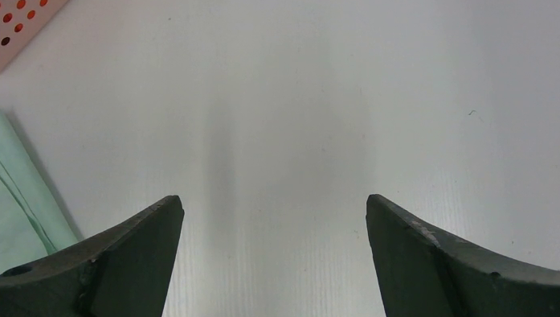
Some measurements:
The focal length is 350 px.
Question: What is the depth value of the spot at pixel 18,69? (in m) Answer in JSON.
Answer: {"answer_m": 0.296}

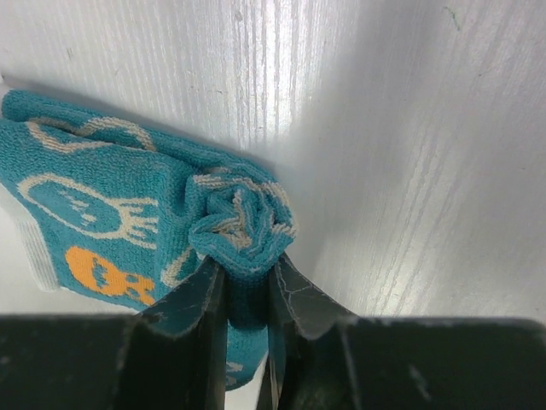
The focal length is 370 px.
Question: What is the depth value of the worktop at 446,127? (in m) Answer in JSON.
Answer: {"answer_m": 0.119}

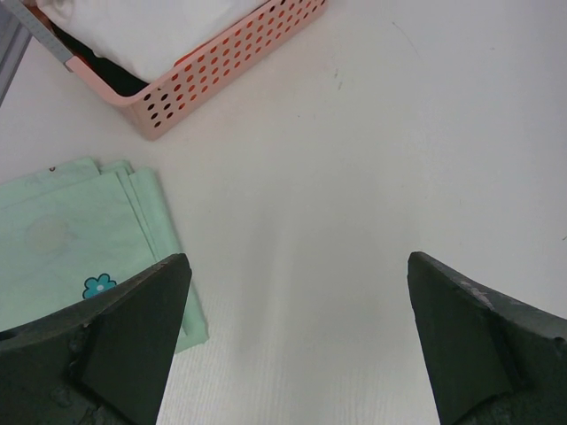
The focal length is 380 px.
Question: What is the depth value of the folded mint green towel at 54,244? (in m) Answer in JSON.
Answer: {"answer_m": 0.336}

